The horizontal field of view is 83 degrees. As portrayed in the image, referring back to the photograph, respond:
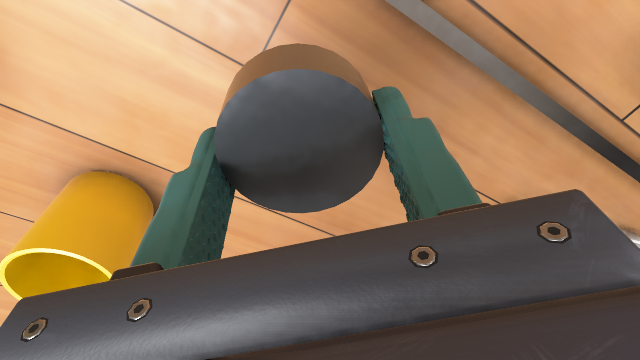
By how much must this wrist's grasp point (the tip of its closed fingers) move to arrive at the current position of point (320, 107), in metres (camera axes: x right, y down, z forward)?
(0.007, -0.002, -0.032)

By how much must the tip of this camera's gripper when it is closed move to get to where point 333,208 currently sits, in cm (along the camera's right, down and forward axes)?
(2.1, 5.0, 20.9)

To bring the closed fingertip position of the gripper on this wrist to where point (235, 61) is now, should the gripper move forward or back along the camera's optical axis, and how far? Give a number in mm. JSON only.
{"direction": "forward", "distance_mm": 115}

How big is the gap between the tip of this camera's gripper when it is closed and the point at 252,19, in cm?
13.8

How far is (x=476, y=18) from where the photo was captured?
0.845 ft

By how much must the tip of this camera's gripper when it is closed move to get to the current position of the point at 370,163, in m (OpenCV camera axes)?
(0.026, 0.015, -0.017)

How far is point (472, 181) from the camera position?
13.77 inches

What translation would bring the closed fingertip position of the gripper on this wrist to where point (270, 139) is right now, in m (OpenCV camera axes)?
(-0.010, 0.007, -0.026)

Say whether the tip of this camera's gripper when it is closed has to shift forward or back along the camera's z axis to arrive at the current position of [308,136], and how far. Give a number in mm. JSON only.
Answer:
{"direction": "back", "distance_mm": 26}

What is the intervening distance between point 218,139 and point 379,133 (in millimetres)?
56

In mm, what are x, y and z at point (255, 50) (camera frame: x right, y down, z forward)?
(-47, -94, 262)

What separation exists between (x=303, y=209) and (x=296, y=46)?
0.062 m

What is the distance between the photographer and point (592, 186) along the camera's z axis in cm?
36.3

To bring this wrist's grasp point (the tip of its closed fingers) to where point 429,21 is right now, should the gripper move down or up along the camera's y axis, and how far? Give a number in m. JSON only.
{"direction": "up", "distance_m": 0.086}

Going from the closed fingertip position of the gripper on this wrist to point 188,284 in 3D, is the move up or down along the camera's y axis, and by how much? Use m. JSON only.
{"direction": "down", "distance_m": 0.041}

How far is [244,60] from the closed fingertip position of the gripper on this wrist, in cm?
14.1

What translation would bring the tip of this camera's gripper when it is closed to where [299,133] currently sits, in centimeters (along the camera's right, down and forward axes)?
(0.0, 0.5, -2.6)

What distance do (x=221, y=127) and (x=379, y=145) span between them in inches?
2.17

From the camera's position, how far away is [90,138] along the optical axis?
0.974 ft

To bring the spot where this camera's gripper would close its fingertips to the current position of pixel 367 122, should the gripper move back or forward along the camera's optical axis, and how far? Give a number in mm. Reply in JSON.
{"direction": "back", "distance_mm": 27}
